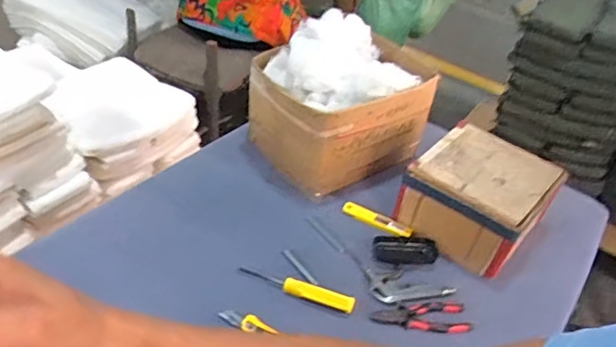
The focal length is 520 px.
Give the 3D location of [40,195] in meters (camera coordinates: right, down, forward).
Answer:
(-0.733, 0.059, 1.382)

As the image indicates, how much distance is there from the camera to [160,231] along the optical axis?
0.872 meters

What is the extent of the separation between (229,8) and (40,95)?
3.420 feet

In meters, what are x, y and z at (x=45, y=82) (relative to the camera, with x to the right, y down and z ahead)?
(-0.650, -0.221, 1.274)

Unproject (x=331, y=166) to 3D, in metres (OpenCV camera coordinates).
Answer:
(0.043, -0.011, 1.030)

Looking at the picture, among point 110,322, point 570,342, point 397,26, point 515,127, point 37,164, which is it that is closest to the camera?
point 110,322

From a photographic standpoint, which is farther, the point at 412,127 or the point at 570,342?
the point at 412,127

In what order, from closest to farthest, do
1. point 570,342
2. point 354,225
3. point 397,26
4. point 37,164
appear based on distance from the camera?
1. point 570,342
2. point 354,225
3. point 37,164
4. point 397,26

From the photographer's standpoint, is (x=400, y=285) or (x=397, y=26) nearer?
(x=400, y=285)

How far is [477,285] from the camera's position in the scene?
90.1 centimetres

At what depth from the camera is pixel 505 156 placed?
0.983 meters

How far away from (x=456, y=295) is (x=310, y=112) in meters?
0.396

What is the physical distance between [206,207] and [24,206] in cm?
72.4

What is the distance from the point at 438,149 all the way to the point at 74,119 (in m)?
1.336

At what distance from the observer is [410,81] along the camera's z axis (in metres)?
1.011

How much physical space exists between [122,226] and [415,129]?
1.991 feet

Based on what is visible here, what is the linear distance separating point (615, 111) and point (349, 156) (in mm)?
1297

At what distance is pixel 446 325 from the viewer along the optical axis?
2.703 ft

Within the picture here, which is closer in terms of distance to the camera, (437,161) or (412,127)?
(437,161)

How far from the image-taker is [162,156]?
5.799ft

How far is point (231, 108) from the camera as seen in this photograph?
224.9 cm

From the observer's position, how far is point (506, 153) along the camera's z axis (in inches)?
38.84

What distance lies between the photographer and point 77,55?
2.276 metres
